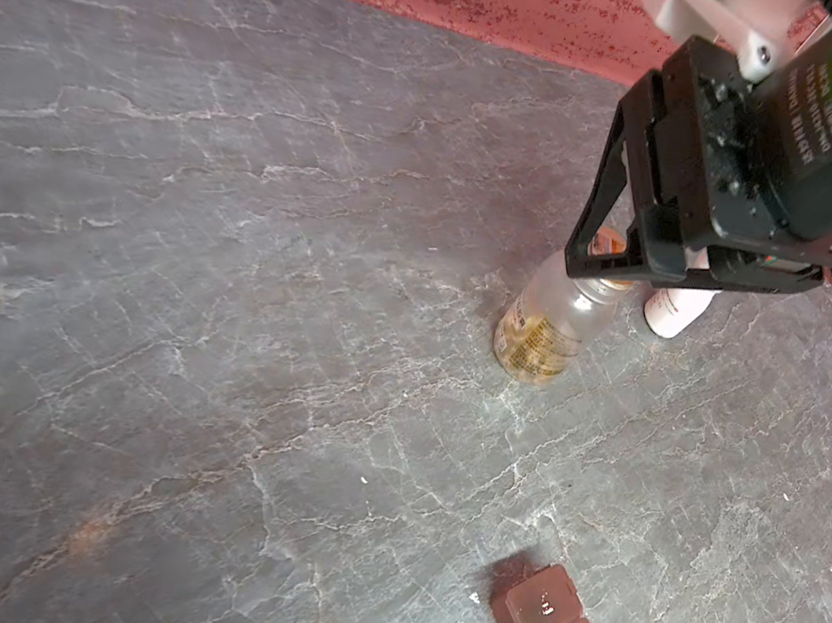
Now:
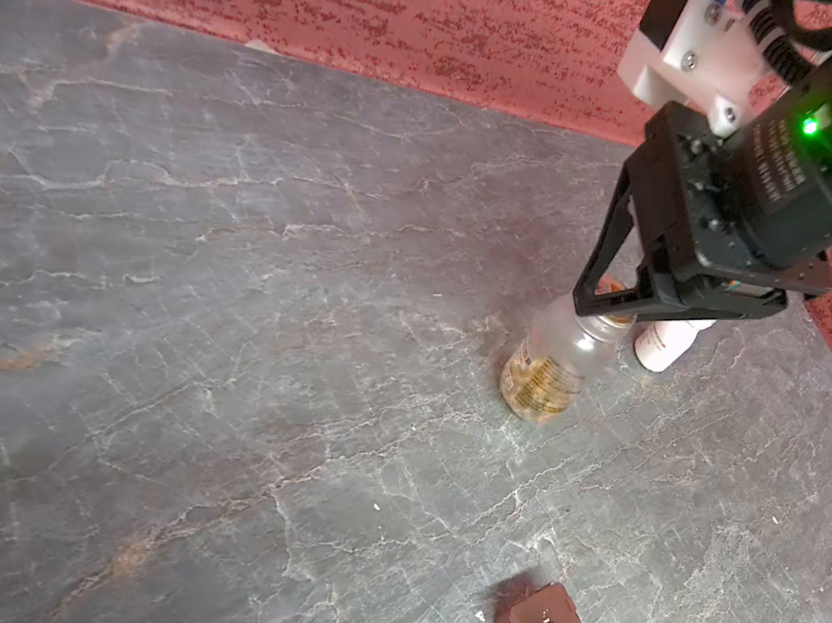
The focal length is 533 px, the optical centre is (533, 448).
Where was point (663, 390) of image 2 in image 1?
[673, 358]
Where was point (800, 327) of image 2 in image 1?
[819, 294]
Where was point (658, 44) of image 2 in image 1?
out of view
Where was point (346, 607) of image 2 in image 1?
[329, 589]
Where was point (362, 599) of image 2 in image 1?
[347, 580]
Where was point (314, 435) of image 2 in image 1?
[296, 401]
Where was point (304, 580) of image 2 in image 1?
[284, 560]
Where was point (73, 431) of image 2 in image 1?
[23, 393]
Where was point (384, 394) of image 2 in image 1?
[374, 357]
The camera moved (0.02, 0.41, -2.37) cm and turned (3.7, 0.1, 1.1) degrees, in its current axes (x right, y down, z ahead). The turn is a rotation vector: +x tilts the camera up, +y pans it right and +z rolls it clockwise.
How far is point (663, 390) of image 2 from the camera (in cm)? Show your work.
Same point in image 1: (673, 358)
Lens distortion: small
Without the rotation = (673, 358) rotated by (-3.7, -0.1, -1.1) degrees = (669, 390)
Shift in x = 669 − 663 = 6 px, too small to triangulate
Estimated depth ≈ 46.4 cm
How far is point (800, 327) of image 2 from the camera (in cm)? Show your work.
Same point in image 1: (819, 294)
Lens distortion: small, but non-square pixels can throw off triangulation
Estimated depth ≈ 65.0 cm
